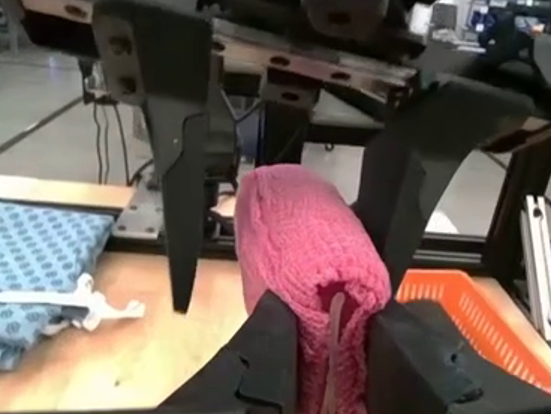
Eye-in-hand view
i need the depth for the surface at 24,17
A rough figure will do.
13 cm
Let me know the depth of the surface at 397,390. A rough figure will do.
7 cm
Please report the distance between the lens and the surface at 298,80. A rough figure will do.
16 cm
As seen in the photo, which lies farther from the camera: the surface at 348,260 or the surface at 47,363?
the surface at 47,363
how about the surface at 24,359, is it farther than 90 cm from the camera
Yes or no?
no
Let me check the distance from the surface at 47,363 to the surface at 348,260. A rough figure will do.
36 cm
